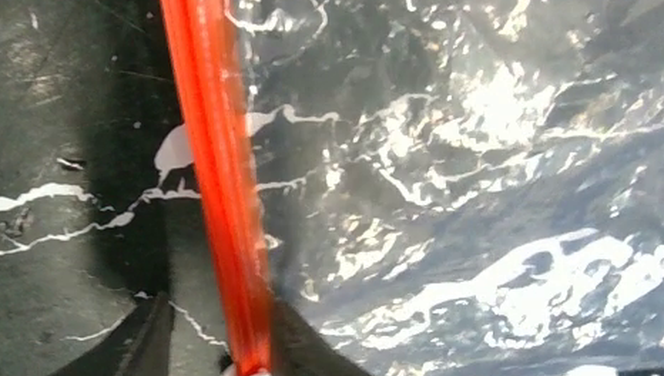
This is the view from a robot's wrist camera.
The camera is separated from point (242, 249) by 13.3 centimetres.
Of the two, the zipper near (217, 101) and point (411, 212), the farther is point (411, 212).
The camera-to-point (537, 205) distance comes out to 15.2 centimetres.
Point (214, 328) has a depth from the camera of 14.9 centimetres.
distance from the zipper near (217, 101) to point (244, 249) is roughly 3.4 centimetres
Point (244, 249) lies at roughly 13.4 centimetres from the camera.
